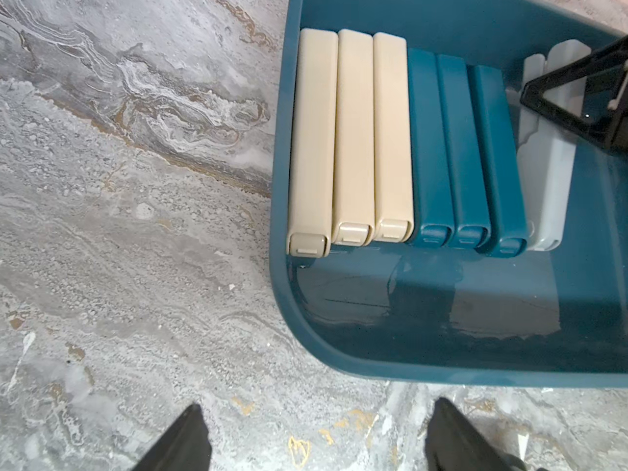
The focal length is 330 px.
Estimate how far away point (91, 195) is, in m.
0.199
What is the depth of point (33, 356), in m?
0.174
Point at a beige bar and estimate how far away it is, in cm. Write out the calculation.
Pixel: (315, 82)
Edges: (308, 257), (317, 30)
Apparent size = √((317 − 308)² + (257 − 30)²) = 227 px
Physical size ≈ 13.9 cm
Distance = focal length × physical size / apparent size = 330 × 13.9 / 227 = 20.2 cm
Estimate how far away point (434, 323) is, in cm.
23.7
